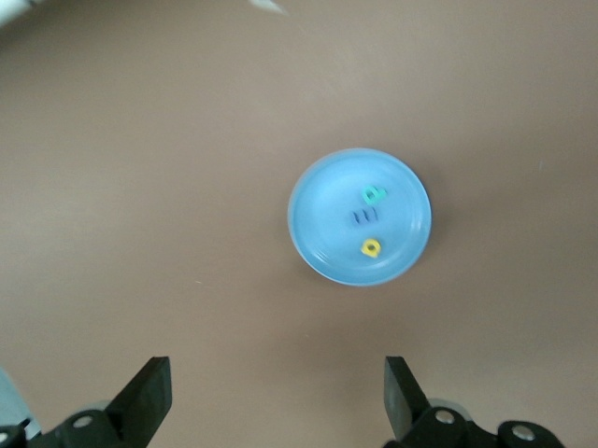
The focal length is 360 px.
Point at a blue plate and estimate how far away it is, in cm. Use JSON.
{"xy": [360, 214], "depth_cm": 52.1}
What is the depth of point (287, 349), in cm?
61.0
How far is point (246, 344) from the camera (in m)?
0.620
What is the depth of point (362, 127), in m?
0.498
